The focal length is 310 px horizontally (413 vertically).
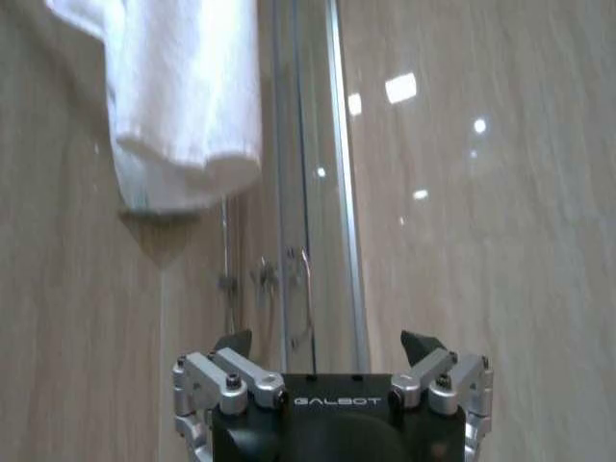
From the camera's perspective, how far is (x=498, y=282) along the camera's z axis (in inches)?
31.90

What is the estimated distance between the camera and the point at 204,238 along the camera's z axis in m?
1.20

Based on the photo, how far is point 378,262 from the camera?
3.070 ft

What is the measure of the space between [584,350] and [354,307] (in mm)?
542

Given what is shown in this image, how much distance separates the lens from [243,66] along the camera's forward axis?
1.344ft

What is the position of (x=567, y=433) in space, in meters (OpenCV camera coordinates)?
(0.576, 0.334, 0.714)

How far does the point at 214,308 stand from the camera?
3.709 feet

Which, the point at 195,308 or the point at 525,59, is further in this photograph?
the point at 195,308

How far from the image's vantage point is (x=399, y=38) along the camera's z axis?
100.5cm

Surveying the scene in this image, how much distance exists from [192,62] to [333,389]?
0.40 metres

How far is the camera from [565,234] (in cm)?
77.0

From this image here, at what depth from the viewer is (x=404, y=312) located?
0.89m

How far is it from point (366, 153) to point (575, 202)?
54.5 centimetres

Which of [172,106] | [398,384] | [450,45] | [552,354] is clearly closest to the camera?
[398,384]

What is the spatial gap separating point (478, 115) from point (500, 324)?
0.44 metres

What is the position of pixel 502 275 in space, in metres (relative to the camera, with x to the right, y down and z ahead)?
(0.488, 0.072, 0.808)

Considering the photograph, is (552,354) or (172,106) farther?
(552,354)

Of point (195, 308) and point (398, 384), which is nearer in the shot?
point (398, 384)

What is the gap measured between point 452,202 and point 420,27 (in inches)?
17.38

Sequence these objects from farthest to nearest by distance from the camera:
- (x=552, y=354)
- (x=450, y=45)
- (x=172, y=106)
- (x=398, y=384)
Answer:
(x=450, y=45), (x=552, y=354), (x=172, y=106), (x=398, y=384)

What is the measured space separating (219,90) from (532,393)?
845 millimetres

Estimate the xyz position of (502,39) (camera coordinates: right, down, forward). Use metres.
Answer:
(0.538, -0.426, 0.889)

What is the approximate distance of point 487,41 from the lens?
2.966ft
